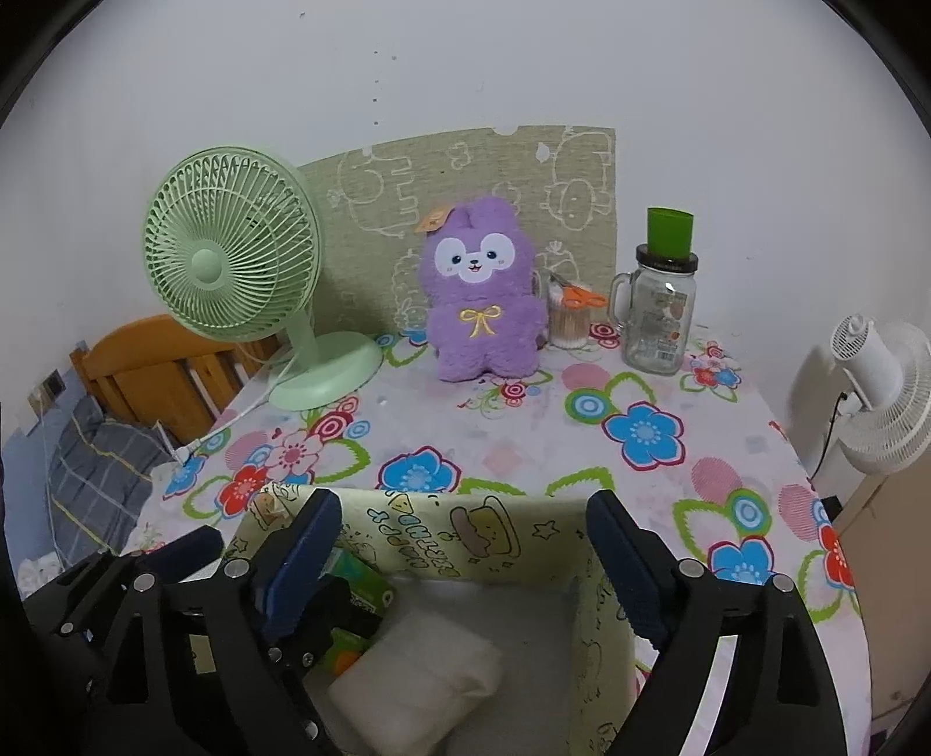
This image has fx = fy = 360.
Question: Pushing the green fan away from the purple plush: left or right, camera view?
Answer: Left.

Question: To turn away from the green fan, should the wrist camera pan right or left?
Answer: Right.

Question: If the gripper always grabs whichever remaining object is closest to the camera, would it grab the purple plush later than the green fan?
Answer: Yes.

